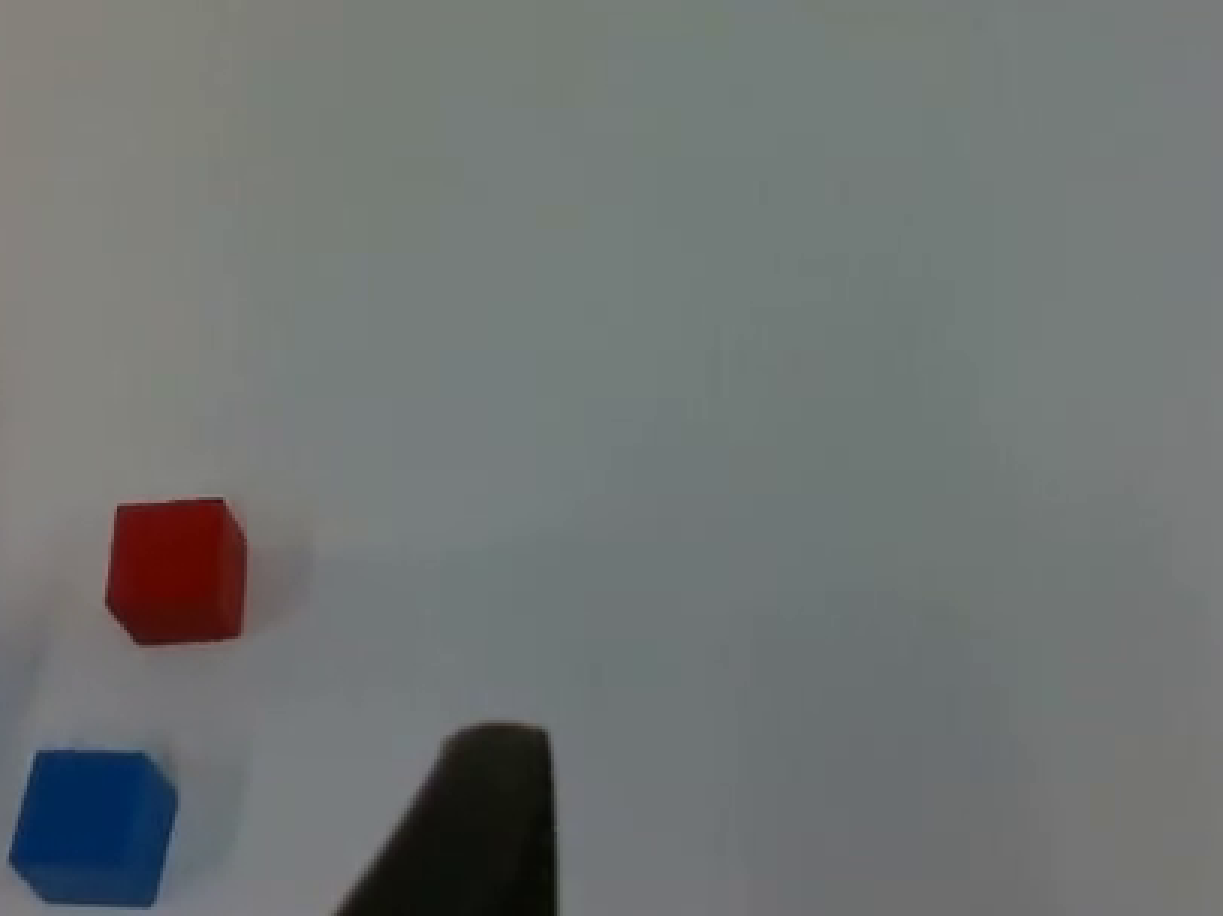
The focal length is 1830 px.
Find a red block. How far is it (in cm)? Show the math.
Location: (173, 589)
Opposite edges: (176, 501), (176, 640)
Span in the image = 640 - 501 = 139 px
Real span: about 3.8 cm
Distance = focal length * real span / span in the image = 1830 * 3.8 / 139 = 50.0 cm
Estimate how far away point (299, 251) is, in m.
0.58
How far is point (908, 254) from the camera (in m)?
0.57
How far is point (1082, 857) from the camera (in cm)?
45.7
